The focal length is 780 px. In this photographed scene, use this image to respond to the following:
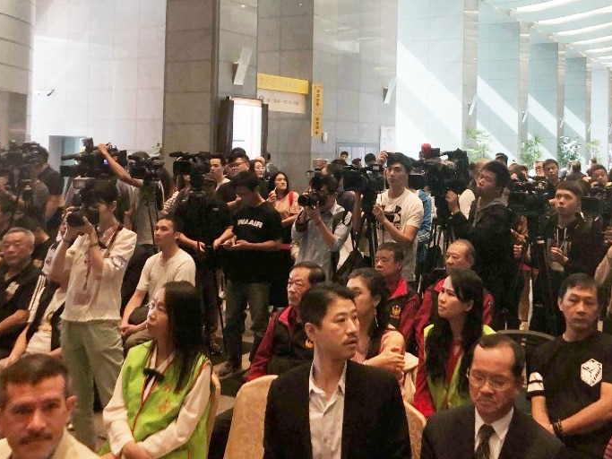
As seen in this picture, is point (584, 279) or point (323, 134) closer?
point (584, 279)

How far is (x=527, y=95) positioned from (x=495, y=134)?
61.6 inches

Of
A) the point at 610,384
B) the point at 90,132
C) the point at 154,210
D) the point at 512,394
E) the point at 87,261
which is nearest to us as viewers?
the point at 512,394

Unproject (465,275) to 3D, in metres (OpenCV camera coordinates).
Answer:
(0.71, 0.21, 3.47)

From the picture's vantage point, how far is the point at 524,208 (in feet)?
16.2

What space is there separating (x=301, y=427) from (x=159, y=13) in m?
10.2

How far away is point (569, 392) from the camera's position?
3.32m

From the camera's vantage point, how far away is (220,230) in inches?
235

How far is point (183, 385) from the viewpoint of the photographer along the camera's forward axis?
3.01 metres

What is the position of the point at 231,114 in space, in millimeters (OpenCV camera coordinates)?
(-916, -1417, 9567)

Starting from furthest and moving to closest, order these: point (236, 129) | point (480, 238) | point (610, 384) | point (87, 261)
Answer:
point (236, 129) → point (480, 238) → point (87, 261) → point (610, 384)

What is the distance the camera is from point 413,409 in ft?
9.09

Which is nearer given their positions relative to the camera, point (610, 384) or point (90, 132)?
point (610, 384)

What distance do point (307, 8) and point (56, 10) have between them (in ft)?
13.2

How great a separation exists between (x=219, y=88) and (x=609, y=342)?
7021 millimetres

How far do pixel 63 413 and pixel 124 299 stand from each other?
11.3 feet

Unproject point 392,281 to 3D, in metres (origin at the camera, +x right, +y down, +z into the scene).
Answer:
(0.47, 0.29, 4.27)

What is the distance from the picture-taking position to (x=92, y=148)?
586cm

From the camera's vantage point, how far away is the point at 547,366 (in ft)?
11.1

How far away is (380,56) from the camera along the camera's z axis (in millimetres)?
14480

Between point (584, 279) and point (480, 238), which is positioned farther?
point (480, 238)

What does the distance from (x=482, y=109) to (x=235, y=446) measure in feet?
66.0

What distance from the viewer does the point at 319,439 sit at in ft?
8.01
